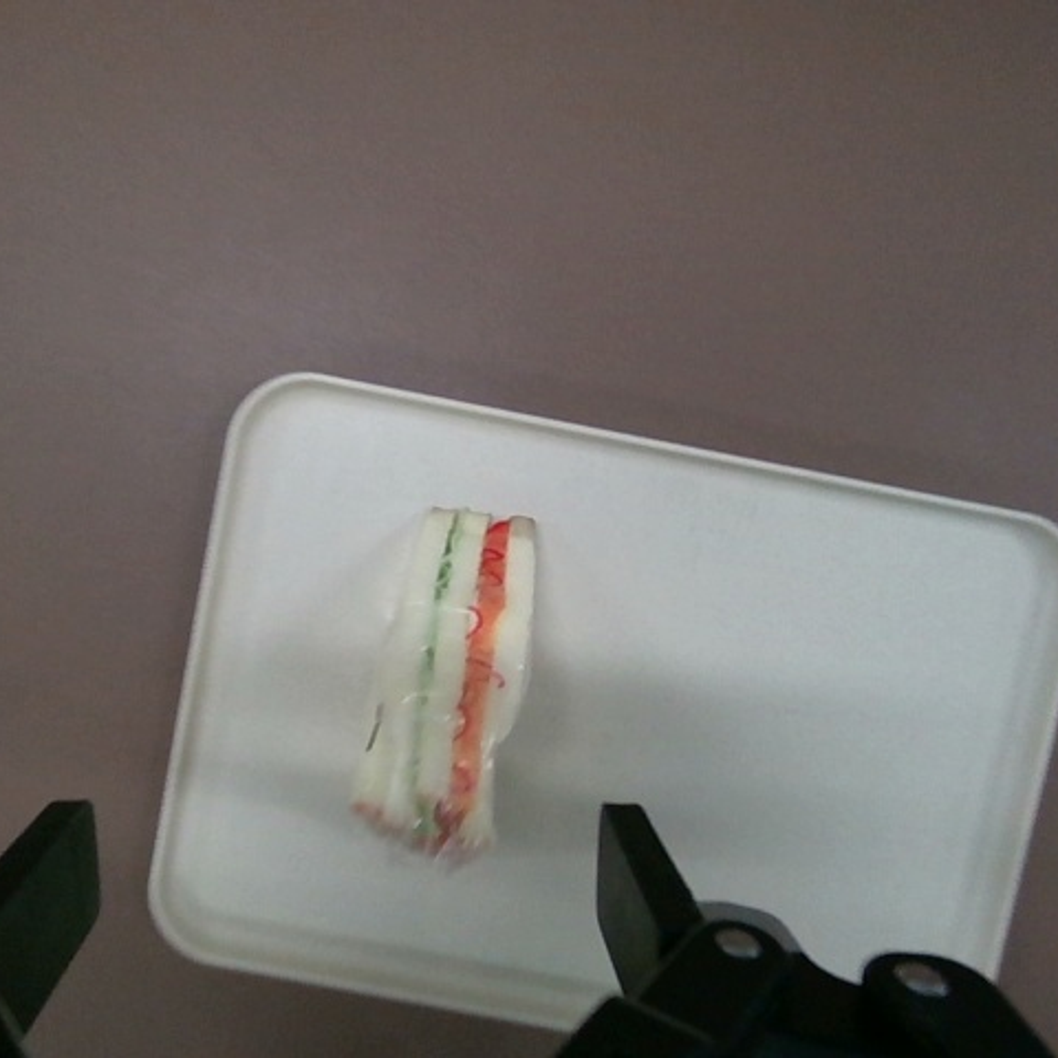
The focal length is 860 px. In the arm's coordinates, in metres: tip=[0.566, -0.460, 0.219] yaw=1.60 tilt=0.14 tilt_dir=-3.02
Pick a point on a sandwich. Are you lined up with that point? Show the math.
Sandwich: pixel (455, 684)
Going straight down, the gripper lands at: (390, 661)
Gap right in the image ≈ 0.025 m
Gap up in the image ≈ -0.005 m
Image right, in the arm's axes = (cos(yaw), sin(yaw)) = (cos(1.60), sin(1.60)) = (-0.029, 1.000)
Image up, in the arm's axes = (-sin(yaw), cos(yaw)) = (-1.000, -0.029)
Move = gap right · image right + gap up · image up = 0.025 · (-0.029, 1.000) + (-0.005) · (-1.000, -0.029) = (0.004, 0.025) m
New position = tip + move = (0.566, -0.460) + (0.004, 0.025) = (0.570, -0.435) m
Length of the move = √(0.004² + 0.025²) = 0.025 m
Lined up (within 0.02 m)? 0.025 ≥ 0.02, so no
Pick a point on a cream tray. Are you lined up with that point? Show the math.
Cream tray: pixel (768, 662)
Going straight down, the gripper lands at: (390, 661)
Gap right in the image ≈ 0.168 m
Gap up in the image ≈ -0.010 m
Image right, in the arm's axes = (cos(yaw), sin(yaw)) = (cos(1.60), sin(1.60)) = (-0.029, 1.000)
Image up, in the arm's axes = (-sin(yaw), cos(yaw)) = (-1.000, -0.029)
Move = gap right · image right + gap up · image up = 0.168 · (-0.029, 1.000) + (-0.010) · (-1.000, -0.029) = (0.005, 0.168) m
New position = tip + move = (0.566, -0.460) + (0.005, 0.168) = (0.571, -0.292) m
Length of the move = √(0.005² + 0.168²) = 0.168 m
Lined up (within 0.02 m)? 0.168 ≥ 0.02, so no
